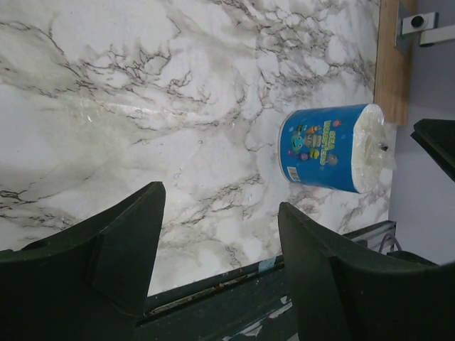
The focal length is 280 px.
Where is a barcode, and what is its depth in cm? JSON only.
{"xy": [291, 170], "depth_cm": 37.6}
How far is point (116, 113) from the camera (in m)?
0.225
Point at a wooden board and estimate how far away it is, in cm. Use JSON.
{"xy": [392, 64], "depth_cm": 65.4}
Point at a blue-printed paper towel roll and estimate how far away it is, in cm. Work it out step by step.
Position in the image: (332, 147)
Endpoints: (279, 155), (387, 146)
Apparent size = √((387 − 279)² + (155 − 146)²) = 108 px
Actual size ≈ 13.5 cm
Distance from the camera = focal length × actual size / apparent size = 280 × 13.5 / 108 = 35.0 cm
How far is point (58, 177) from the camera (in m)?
0.200
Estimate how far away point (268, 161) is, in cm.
37.0
